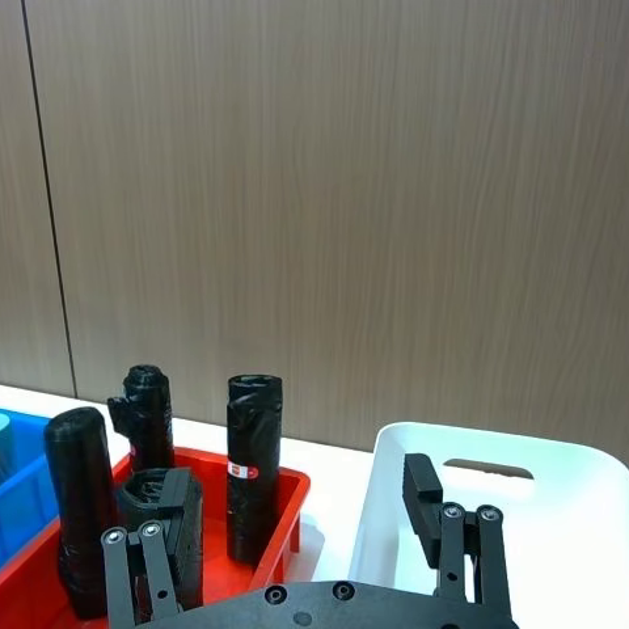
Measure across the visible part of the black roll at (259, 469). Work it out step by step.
Real size ≈ 4.0 cm
Edges: (228, 468), (277, 470)
Size in pixels = √((277 − 228)² + (470 − 468)²) = 49 px
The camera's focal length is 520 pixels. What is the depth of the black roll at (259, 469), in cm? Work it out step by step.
Depth = focal length × real size ÷ size in pixels = 520 × 4.0 ÷ 49 = 42.4 cm
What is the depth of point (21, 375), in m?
0.77
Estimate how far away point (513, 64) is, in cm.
46.3
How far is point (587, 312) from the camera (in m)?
0.51
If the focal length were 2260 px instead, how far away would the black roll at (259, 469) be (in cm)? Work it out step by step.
Depth = focal length × real size ÷ size in pixels = 2260 × 4.0 ÷ 49 = 184.5 cm
